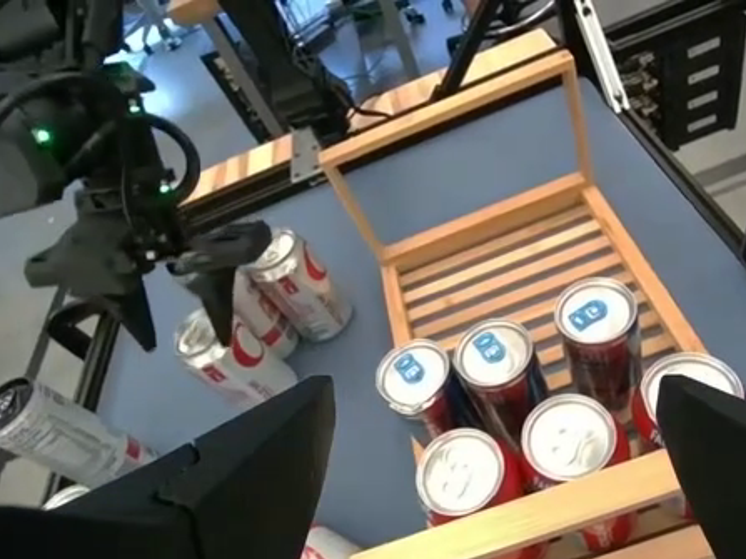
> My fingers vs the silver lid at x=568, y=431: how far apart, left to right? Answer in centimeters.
right 6.1
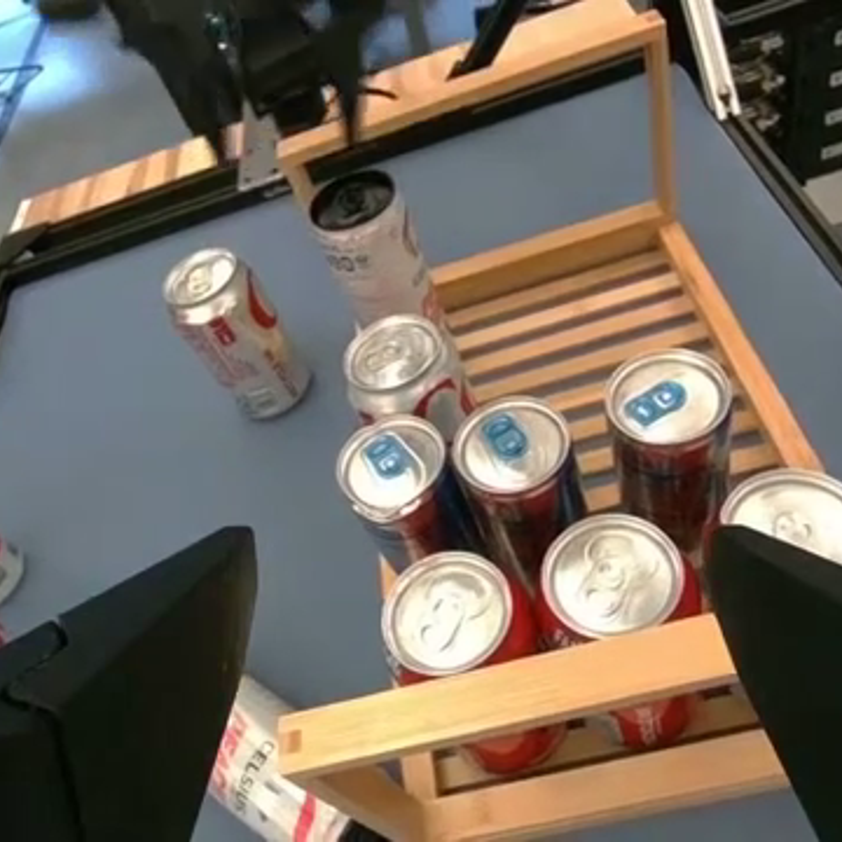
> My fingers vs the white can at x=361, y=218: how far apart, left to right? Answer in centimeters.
left 4.0
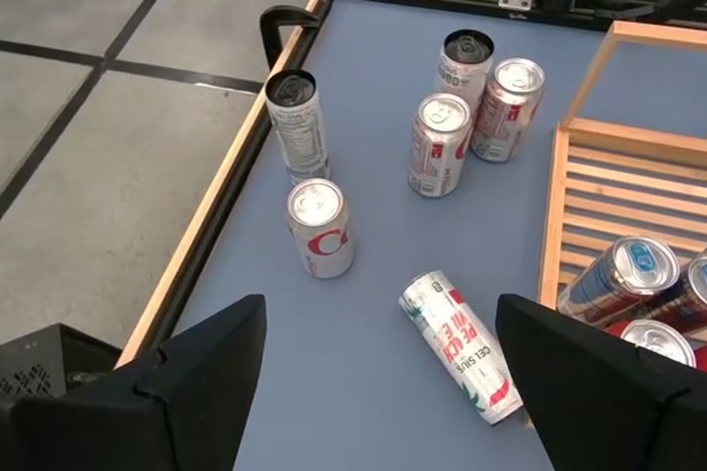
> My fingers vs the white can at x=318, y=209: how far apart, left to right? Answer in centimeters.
left 3.4
